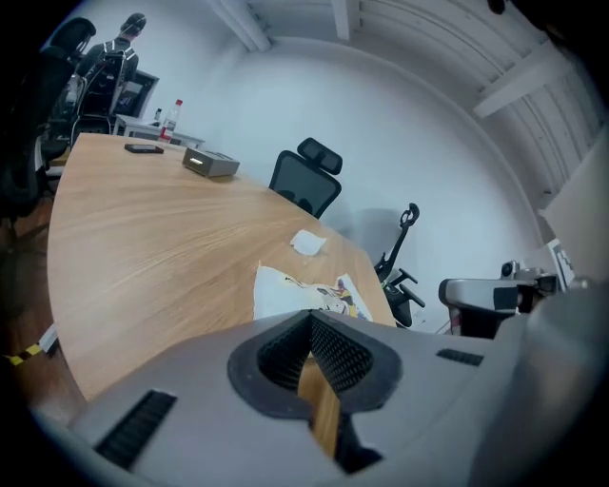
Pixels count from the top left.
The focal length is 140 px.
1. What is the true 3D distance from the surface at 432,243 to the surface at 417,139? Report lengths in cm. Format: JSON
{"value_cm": 111.8}
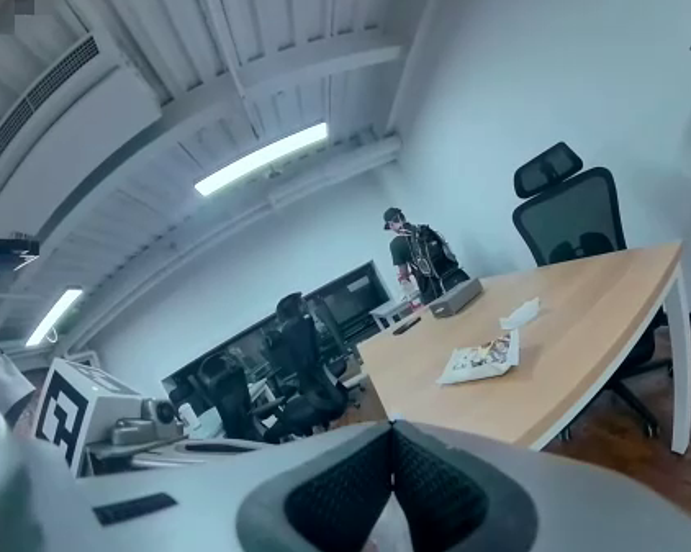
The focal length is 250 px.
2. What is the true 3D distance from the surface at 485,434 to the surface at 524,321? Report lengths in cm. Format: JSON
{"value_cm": 34.5}
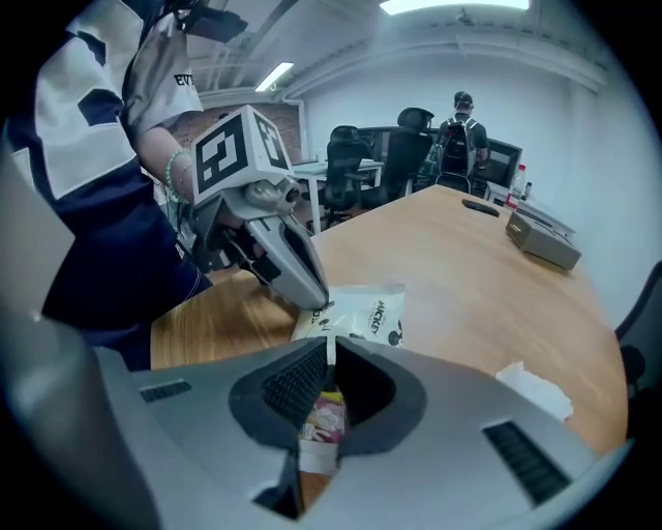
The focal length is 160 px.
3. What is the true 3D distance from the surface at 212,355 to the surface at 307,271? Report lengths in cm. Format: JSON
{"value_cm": 14.5}
